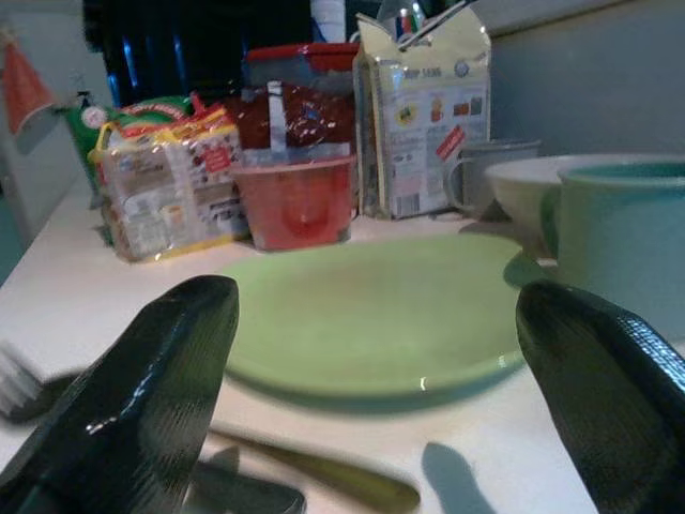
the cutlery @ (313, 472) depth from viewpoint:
6 inches
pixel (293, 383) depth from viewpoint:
7 inches
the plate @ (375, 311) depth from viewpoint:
11 inches
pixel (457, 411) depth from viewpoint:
7 inches
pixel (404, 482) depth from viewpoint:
6 inches
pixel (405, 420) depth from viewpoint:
7 inches
